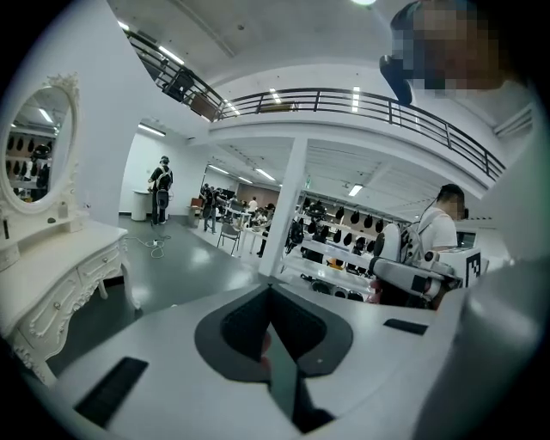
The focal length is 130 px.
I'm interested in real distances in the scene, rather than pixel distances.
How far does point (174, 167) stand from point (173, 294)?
3847mm

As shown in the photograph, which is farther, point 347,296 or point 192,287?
point 347,296

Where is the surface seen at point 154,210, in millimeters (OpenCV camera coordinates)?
(-3015, -222, 2610)

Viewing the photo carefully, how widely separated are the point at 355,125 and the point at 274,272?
8.692ft

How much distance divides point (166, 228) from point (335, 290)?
3940 millimetres

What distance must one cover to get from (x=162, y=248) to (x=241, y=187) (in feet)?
18.15

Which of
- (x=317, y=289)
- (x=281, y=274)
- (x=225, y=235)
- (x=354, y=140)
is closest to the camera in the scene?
(x=354, y=140)

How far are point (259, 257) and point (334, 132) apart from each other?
3264mm

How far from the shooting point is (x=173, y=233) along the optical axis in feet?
8.46

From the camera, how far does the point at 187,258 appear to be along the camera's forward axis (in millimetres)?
1872

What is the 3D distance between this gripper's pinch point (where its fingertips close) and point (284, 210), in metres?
1.87

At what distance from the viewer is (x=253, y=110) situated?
8.535ft

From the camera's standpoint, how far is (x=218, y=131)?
8.562ft

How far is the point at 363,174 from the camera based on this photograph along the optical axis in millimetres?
2764

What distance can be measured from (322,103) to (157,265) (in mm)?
3808

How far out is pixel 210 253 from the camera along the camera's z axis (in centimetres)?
231.1

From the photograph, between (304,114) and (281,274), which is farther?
(281,274)

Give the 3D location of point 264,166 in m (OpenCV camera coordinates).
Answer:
(-0.335, -2.097, 4.846)

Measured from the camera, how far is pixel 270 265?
205.5 cm

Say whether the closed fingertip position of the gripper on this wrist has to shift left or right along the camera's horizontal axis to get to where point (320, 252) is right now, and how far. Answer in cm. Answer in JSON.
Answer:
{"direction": "right", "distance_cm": 71.1}

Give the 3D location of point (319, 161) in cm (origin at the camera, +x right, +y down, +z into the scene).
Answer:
(115.4, -145.9, 295.3)

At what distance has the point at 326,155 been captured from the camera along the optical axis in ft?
8.59

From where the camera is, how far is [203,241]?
2.71 meters

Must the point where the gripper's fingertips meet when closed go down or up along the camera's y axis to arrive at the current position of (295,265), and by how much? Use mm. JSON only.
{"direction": "down", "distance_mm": 714}

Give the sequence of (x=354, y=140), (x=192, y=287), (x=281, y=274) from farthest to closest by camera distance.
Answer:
(x=281, y=274) > (x=354, y=140) > (x=192, y=287)

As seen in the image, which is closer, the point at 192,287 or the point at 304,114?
the point at 192,287

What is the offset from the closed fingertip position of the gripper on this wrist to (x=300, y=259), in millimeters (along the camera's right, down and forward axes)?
(511, 709, 2240)
